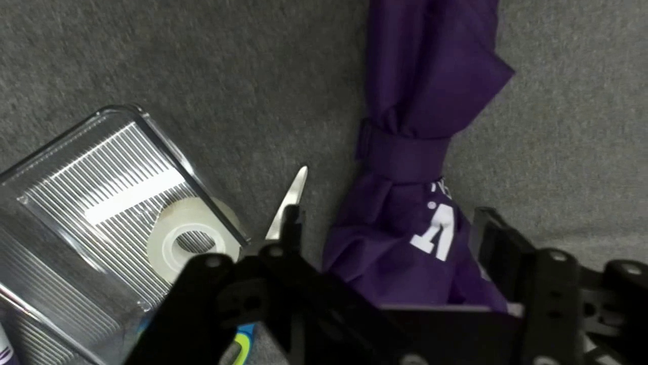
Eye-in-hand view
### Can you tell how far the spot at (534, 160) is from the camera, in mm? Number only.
281

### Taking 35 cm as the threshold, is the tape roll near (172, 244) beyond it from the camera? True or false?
false

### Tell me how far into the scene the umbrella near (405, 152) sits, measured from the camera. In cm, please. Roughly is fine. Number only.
22

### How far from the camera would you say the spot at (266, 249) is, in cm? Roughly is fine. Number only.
12

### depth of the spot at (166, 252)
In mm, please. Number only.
216

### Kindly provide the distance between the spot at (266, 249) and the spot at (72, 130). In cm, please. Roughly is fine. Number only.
16

